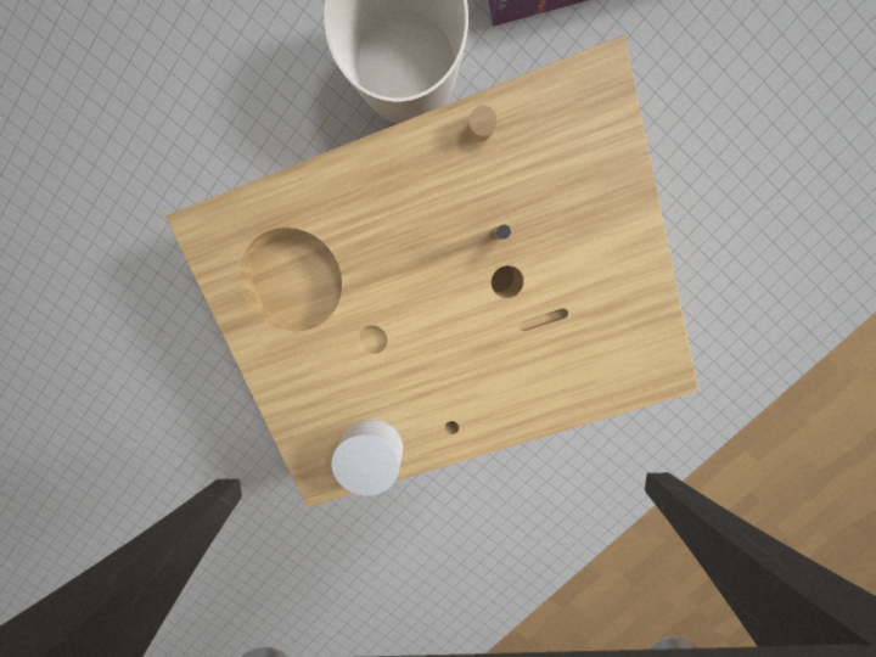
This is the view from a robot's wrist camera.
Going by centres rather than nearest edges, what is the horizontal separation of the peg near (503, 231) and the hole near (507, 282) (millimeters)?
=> 23
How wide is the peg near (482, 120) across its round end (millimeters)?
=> 11
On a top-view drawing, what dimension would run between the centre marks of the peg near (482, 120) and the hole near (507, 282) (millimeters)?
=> 68
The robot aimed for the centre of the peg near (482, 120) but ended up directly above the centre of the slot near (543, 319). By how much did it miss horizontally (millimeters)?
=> 91
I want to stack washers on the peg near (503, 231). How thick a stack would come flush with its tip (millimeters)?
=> 23
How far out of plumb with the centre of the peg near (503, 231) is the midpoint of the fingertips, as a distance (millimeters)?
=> 62
